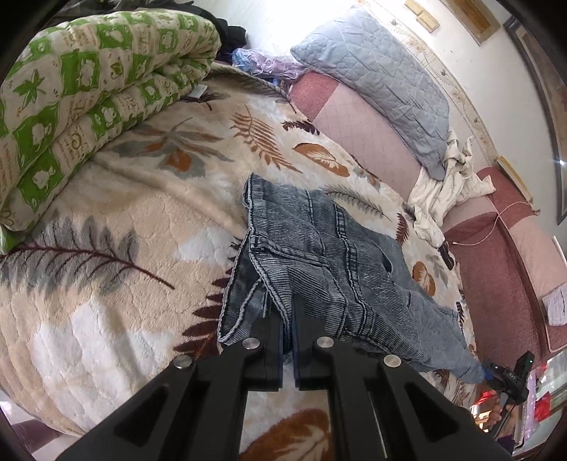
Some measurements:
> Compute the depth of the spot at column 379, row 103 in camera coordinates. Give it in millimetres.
506 millimetres.
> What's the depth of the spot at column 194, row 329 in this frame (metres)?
0.140 metres.
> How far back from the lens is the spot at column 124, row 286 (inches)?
4.9 inches.
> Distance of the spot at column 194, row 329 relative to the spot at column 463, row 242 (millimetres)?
1147 millimetres.
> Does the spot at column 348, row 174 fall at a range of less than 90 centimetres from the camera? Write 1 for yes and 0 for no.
1
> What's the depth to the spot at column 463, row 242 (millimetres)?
789 millimetres.
